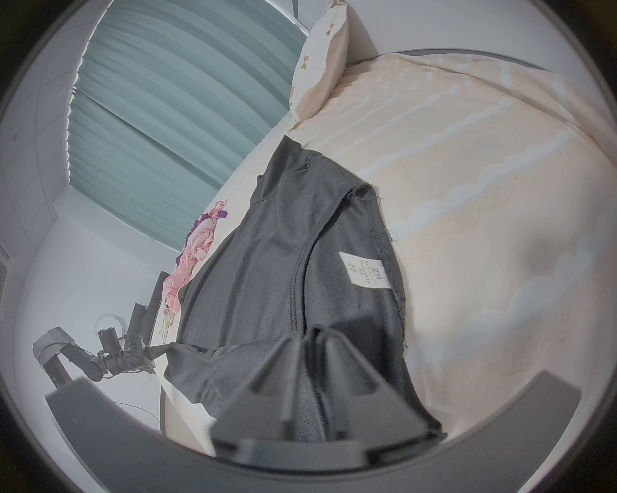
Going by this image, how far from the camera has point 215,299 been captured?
256 millimetres

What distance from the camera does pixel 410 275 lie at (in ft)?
0.293

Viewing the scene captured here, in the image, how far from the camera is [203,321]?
257mm

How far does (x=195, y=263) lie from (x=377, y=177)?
67.1 cm

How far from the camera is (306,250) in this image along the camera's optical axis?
0.149 meters

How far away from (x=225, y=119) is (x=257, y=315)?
1618 mm

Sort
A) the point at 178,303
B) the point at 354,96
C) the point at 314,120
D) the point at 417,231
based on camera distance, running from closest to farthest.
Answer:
the point at 417,231 → the point at 354,96 → the point at 314,120 → the point at 178,303

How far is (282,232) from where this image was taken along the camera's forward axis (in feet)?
0.626

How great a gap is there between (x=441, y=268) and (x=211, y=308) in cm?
31.1

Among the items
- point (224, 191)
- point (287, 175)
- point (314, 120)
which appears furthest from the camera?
point (224, 191)

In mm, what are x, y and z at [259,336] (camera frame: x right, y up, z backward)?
(-45, -84, -140)

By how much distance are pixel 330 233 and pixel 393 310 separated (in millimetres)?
84

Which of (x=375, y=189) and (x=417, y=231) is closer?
(x=417, y=231)

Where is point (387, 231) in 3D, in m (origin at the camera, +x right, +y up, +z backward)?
(0.057, 0.011, -0.111)

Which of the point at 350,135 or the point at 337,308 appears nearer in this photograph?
the point at 337,308

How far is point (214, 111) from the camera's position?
103.5 cm

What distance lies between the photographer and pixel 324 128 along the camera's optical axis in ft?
0.980

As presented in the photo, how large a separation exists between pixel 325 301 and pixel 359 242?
0.049 meters

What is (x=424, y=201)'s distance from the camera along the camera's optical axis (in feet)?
0.336

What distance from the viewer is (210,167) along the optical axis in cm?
141.4

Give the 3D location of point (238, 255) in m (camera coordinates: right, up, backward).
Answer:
(-0.116, -0.014, -0.268)

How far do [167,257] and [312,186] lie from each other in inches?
120.07

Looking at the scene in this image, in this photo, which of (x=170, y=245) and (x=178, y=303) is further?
(x=170, y=245)
